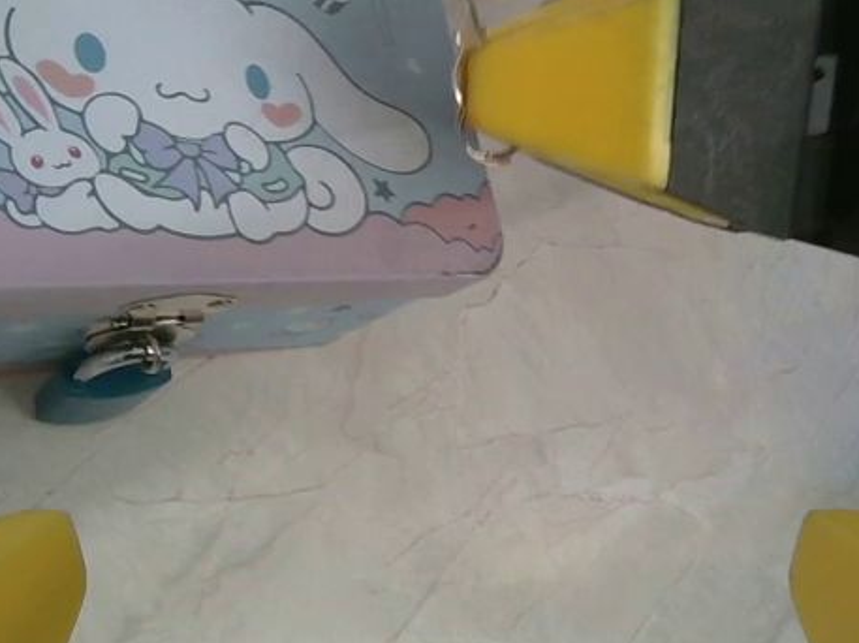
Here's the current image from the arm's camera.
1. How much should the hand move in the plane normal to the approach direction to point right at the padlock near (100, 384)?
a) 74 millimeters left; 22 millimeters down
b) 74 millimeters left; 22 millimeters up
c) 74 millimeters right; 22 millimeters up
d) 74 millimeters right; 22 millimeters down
a)
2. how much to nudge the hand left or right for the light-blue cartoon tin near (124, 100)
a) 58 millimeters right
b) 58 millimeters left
b)
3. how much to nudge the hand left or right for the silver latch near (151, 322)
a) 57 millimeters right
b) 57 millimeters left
b)
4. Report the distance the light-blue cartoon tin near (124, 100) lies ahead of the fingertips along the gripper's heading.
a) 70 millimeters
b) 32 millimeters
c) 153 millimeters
a)
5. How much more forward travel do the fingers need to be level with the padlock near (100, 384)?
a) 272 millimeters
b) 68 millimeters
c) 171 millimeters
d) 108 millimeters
b)
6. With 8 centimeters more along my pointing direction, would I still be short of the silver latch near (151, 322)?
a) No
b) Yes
a)
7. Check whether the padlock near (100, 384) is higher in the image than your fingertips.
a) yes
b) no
a)
